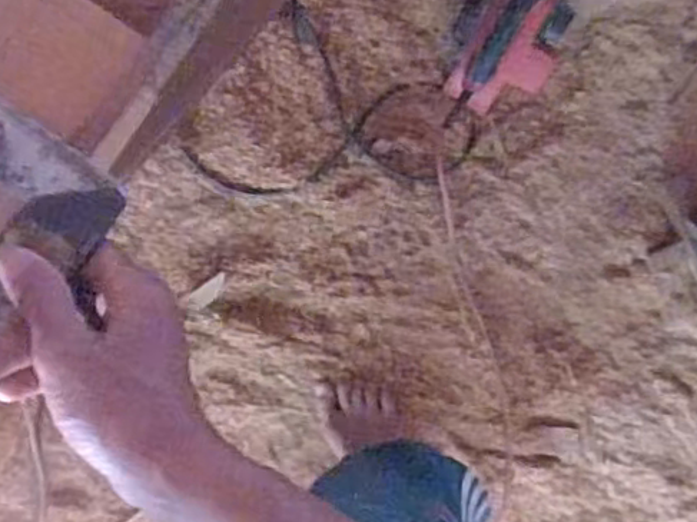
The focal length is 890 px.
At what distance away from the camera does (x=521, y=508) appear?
1.231m

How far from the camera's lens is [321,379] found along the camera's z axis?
125.7 centimetres

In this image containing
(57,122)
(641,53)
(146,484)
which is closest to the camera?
(146,484)

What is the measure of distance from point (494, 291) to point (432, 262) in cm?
9.5

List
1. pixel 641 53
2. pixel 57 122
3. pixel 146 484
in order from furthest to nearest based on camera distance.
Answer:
pixel 641 53, pixel 57 122, pixel 146 484

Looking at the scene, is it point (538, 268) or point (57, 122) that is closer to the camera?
point (57, 122)

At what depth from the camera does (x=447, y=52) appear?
4.060 ft

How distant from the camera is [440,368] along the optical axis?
49.64 inches

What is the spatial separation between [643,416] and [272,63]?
70.4 centimetres

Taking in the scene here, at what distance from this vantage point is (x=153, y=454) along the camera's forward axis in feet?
1.304

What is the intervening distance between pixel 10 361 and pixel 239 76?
856 millimetres

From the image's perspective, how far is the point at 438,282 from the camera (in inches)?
49.78

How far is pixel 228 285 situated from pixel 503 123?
0.445 m

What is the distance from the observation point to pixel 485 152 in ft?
4.101

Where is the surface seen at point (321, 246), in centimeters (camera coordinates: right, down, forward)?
(-3.7, -2.2, 125.8)

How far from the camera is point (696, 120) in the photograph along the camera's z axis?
1.228m

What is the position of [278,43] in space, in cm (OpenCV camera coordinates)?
(-9.7, -30.2, 122.1)

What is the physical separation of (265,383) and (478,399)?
0.296 meters

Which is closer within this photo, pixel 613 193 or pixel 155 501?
pixel 155 501

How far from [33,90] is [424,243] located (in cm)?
85.9

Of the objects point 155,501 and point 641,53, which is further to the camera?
point 641,53

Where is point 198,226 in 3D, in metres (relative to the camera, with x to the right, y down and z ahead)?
(-0.205, -0.048, 1.226)

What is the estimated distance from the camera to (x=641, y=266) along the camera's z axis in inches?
48.82
